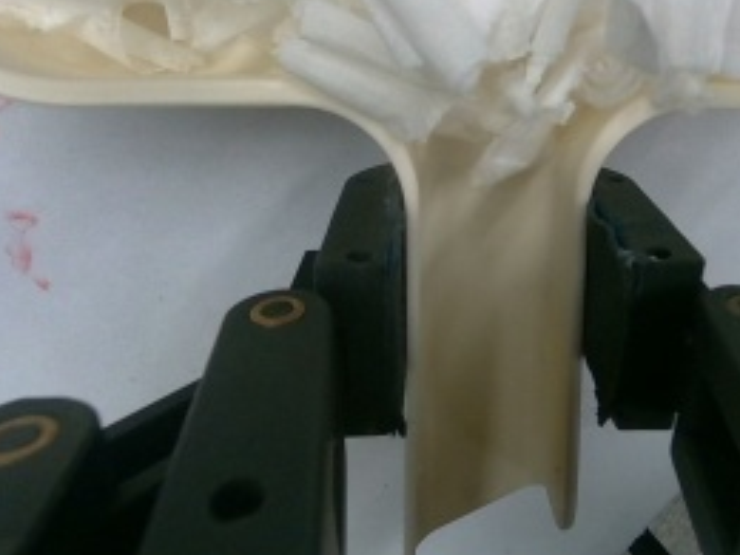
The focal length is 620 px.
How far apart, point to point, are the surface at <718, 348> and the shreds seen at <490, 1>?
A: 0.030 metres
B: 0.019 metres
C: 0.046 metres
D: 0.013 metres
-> C
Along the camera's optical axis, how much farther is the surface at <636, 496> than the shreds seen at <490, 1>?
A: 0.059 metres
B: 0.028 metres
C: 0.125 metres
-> A
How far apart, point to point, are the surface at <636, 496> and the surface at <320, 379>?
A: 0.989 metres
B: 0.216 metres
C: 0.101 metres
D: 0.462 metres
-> C
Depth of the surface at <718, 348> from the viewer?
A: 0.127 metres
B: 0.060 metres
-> B
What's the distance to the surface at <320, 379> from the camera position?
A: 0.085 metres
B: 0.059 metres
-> B
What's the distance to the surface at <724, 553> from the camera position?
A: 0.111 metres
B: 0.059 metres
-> B
